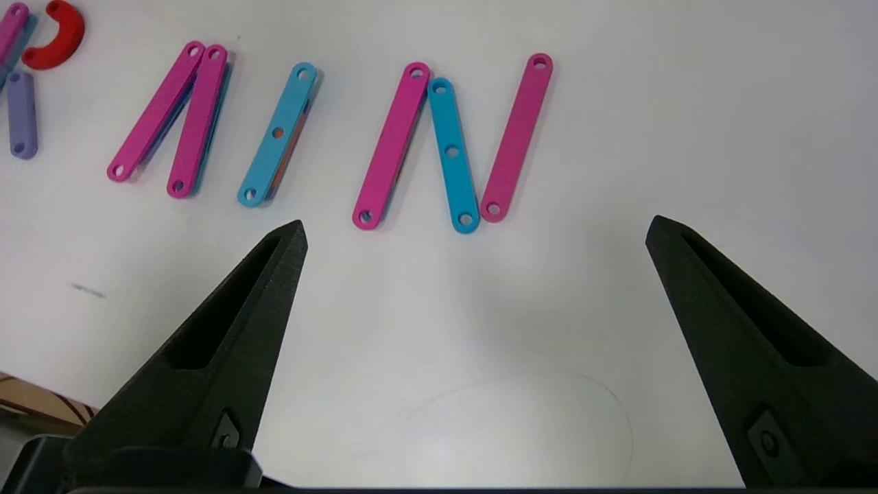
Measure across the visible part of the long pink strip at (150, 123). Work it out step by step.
Real size ≈ 12.8 cm
Edges: (114, 181), (201, 44)
Apparent size = √((201 - 114)² + (181 - 44)²) = 162 px
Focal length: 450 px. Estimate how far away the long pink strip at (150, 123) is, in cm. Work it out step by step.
Depth = focal length · real size / apparent size = 450 · 12.8 / 162 = 35.6 cm
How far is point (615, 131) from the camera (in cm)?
30.0
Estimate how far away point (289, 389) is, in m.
0.293
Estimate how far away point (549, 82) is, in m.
0.315
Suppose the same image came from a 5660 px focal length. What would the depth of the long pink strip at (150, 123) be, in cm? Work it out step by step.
Depth = focal length · real size / apparent size = 5660 · 12.8 / 162 = 447.2 cm
